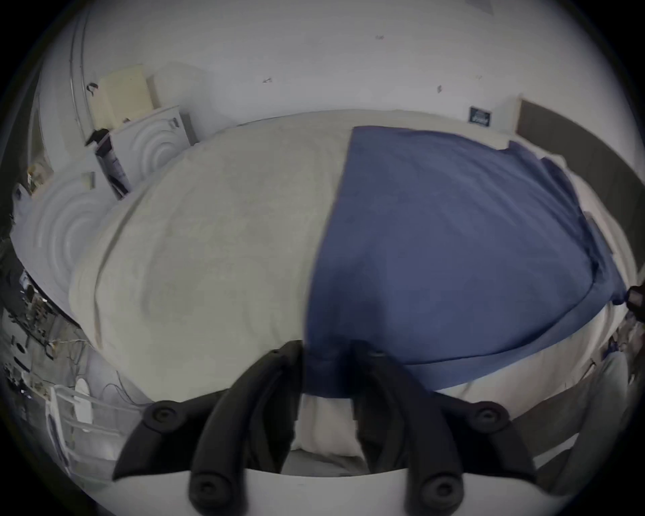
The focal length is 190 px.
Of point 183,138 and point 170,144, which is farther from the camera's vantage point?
point 183,138

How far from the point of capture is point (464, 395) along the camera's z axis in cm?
10.1

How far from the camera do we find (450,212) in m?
0.207

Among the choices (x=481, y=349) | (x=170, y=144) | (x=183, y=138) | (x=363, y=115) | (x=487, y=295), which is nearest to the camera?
(x=481, y=349)

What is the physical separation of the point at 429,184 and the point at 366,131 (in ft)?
0.786

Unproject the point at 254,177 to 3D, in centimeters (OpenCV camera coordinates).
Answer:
(-11.1, -13.1, 27.9)

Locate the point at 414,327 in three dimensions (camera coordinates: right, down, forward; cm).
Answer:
(7.2, 5.4, 13.4)

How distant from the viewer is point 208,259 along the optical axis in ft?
0.567

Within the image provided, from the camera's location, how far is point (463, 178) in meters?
0.256

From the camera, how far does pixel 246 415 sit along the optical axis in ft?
0.160

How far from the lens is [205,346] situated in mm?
119

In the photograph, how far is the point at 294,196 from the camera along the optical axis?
0.224m

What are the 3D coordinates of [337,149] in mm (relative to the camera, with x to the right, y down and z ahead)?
(26, -200, 314)

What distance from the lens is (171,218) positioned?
0.796ft

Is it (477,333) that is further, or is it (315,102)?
(315,102)

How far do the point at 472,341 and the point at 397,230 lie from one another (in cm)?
13.2

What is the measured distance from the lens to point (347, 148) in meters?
0.326

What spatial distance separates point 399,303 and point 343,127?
48.0 centimetres

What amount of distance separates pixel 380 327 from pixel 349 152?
309 millimetres

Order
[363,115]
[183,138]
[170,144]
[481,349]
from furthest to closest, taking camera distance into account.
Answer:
[183,138]
[170,144]
[363,115]
[481,349]

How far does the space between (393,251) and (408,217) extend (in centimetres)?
5.9

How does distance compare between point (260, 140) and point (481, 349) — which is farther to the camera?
point (260, 140)

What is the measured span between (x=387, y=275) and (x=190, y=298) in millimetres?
180
